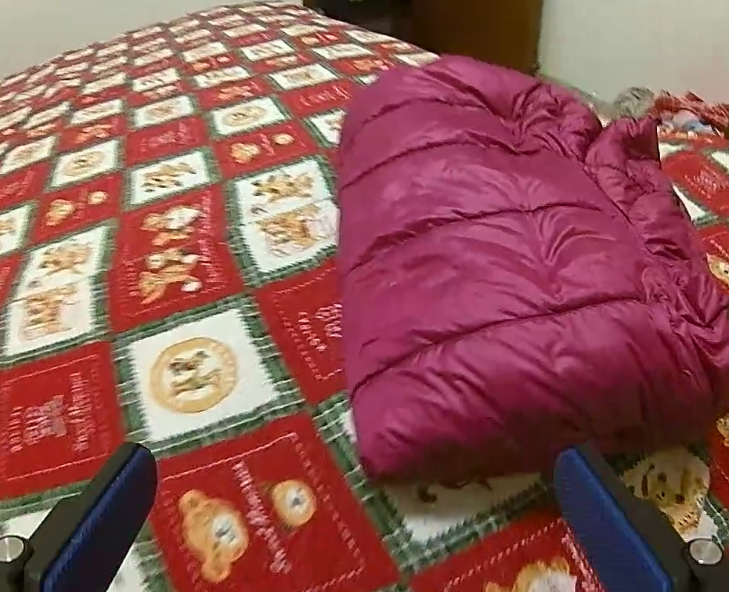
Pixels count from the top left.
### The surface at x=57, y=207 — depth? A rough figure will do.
Approximately 39 centimetres.

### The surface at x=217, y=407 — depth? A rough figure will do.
Approximately 23 centimetres.

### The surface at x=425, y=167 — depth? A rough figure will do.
Approximately 25 centimetres.

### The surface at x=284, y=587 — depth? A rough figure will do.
Approximately 16 centimetres.

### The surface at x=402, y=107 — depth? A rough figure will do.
Approximately 29 centimetres.

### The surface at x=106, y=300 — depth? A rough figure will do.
Approximately 29 centimetres.

